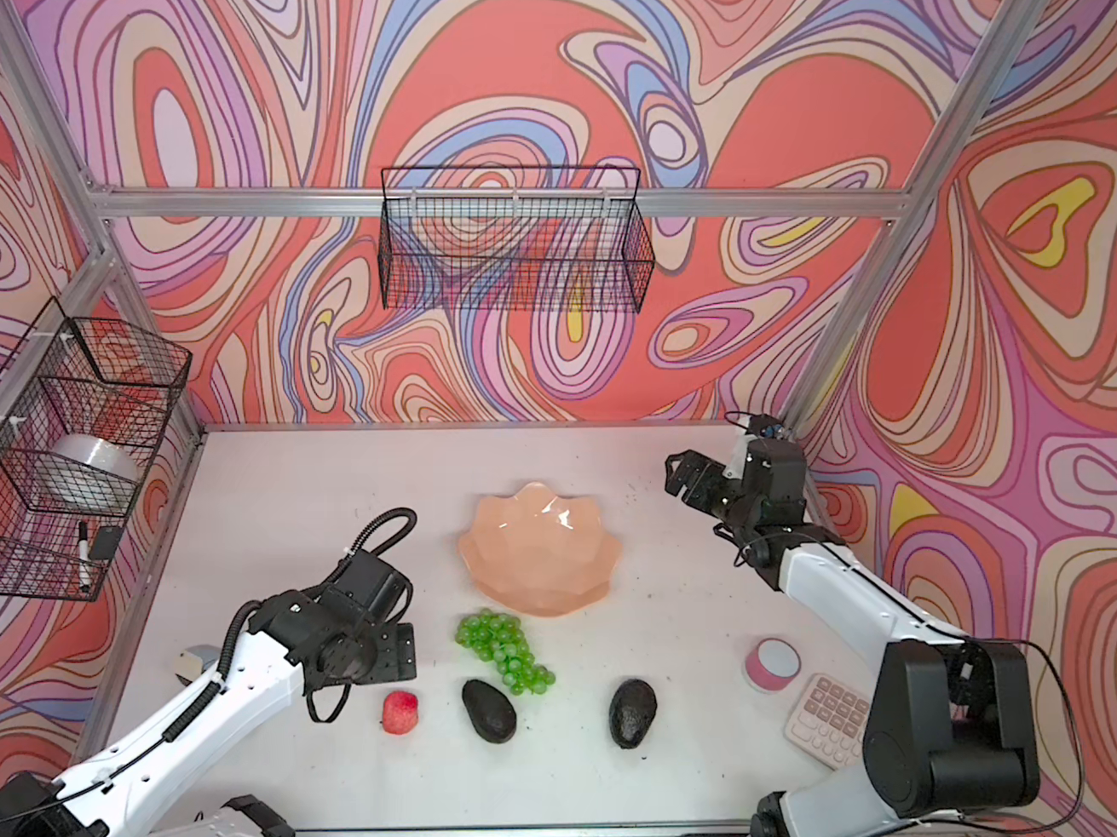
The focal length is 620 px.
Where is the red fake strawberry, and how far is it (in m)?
(398, 716), 0.825 m
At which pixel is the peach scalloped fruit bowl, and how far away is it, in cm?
(543, 553), 103.3 cm
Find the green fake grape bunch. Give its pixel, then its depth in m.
(500, 639), 0.900 m
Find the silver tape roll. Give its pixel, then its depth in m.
(95, 470), 0.710 m
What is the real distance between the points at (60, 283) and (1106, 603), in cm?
132.0
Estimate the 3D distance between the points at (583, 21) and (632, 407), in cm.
66.4
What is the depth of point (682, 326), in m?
1.12
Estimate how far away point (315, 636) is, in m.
0.54
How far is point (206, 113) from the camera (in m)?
0.84
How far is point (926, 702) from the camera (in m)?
0.45
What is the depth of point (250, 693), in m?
0.49
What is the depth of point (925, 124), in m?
0.86
